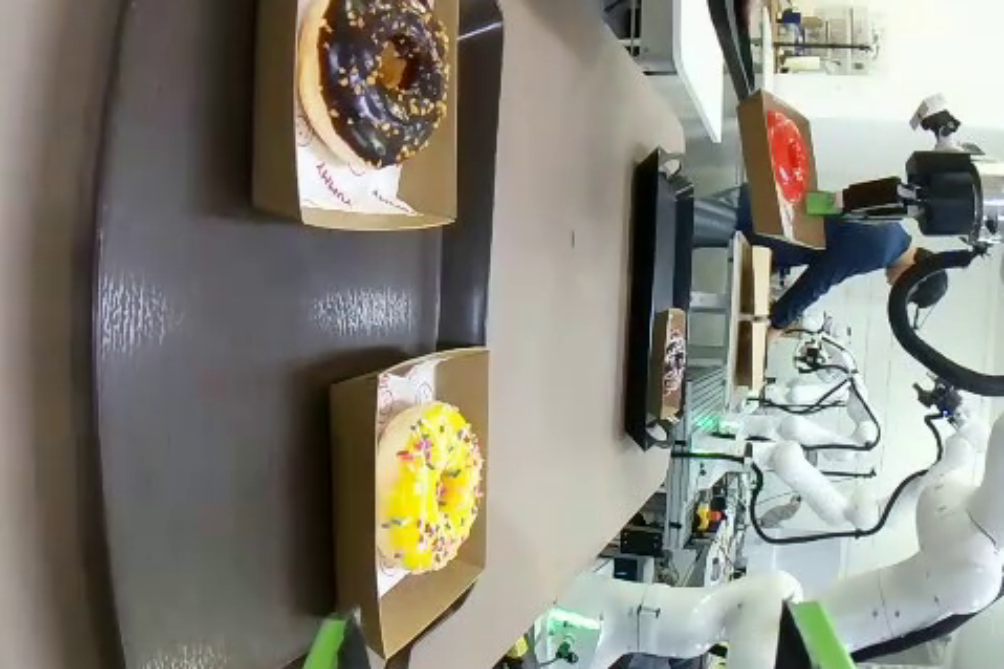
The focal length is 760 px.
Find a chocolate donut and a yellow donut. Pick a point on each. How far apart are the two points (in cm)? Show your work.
Chocolate donut: at (374, 74), depth: about 30.5 cm
Yellow donut: at (428, 462), depth: about 38.4 cm
Offset across the image: about 17.7 cm
Depth offset = 38.4 - 30.5 = 7.9 cm
Straight-line distance = sqrt(offset across the image^2 + depth offset^2) = sqrt(17.7^2 + 7.9^2) = 19.4 cm
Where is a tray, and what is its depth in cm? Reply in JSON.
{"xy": [233, 311], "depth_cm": 28.0}
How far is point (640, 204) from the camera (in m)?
0.927
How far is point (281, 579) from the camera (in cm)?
31.9
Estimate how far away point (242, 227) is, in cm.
27.9
